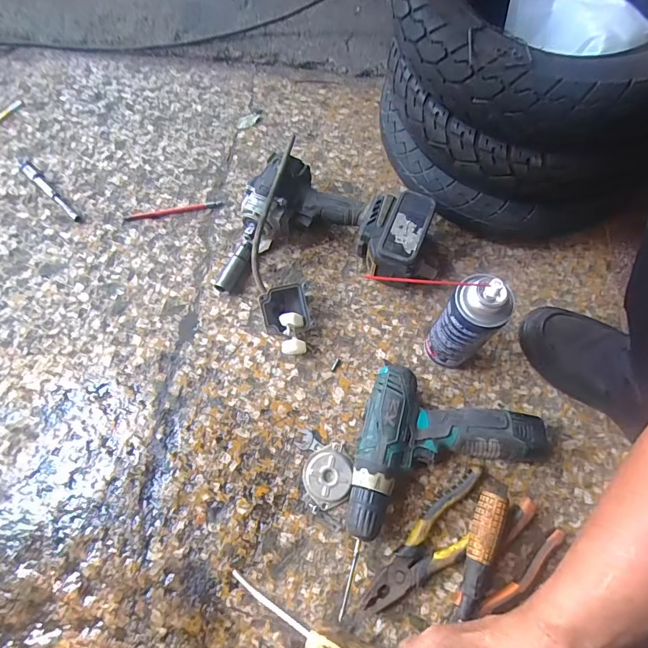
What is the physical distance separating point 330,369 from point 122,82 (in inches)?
24.11

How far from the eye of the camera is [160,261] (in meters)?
0.58

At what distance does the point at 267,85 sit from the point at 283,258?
1.095ft

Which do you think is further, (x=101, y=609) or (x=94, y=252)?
(x=94, y=252)

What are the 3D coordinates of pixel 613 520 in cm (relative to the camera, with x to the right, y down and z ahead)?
(18.5, 12.6, 26.5)

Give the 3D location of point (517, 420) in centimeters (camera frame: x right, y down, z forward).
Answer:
(21.3, 10.6, 45.5)

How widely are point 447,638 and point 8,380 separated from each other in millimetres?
555

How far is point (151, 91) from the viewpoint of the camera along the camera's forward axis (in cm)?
69.7

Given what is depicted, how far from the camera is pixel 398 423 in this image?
17.98 inches

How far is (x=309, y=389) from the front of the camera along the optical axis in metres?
0.52

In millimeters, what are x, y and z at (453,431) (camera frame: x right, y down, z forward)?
(142, 119, 454)

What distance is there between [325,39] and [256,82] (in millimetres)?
138

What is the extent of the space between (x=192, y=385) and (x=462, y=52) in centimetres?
47.4

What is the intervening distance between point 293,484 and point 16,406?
1.158 feet

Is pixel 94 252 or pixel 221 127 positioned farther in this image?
pixel 221 127

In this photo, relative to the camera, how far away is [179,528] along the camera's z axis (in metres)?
0.46

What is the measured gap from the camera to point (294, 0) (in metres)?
0.69

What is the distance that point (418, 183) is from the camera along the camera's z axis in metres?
0.57

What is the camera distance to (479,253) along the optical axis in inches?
23.12

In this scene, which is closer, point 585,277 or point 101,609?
point 101,609

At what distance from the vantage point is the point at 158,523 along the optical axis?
0.46 meters

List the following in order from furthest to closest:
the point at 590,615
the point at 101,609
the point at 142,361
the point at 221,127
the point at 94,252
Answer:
the point at 221,127, the point at 94,252, the point at 142,361, the point at 101,609, the point at 590,615

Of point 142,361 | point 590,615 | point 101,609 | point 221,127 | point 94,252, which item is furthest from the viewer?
point 221,127
